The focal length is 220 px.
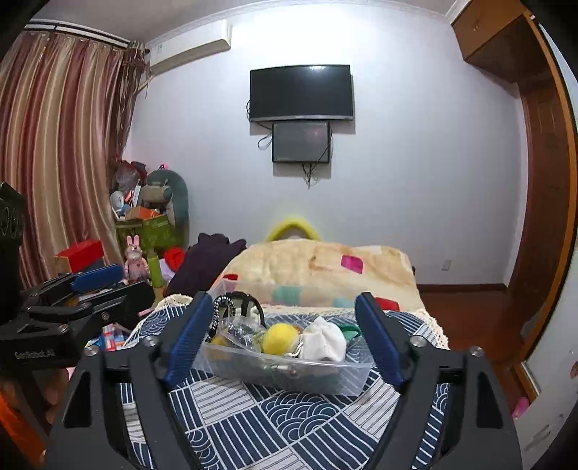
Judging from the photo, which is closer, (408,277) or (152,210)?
(408,277)

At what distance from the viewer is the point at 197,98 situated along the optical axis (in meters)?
1.488

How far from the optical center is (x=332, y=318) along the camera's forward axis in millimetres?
371

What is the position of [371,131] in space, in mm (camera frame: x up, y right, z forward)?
(749, 609, 1326)

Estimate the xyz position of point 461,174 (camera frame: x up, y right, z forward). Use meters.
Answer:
(0.498, 1.358, 1.237)

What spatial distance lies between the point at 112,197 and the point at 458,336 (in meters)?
2.856

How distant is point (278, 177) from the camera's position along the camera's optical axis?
1.566 meters

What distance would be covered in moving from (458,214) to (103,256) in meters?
2.376

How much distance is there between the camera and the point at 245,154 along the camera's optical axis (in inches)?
61.56

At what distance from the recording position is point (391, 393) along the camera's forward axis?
20.3cm

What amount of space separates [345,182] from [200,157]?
114.7cm

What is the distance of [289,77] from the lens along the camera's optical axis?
49.61 inches

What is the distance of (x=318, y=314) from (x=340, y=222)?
1.259m

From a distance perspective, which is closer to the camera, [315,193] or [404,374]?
[404,374]

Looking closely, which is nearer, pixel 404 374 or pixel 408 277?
pixel 404 374

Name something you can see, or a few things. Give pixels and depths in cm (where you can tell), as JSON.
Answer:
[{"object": "blue-and-white patterned cloth", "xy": [275, 416], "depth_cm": 20.1}, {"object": "yellow pom-pom ball", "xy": [280, 338], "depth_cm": 23.9}, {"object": "white cloth pouch", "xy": [323, 342], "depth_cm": 22.2}, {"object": "clear plastic box", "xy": [347, 380]}]

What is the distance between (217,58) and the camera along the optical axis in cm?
134.8

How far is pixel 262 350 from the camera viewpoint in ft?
0.776
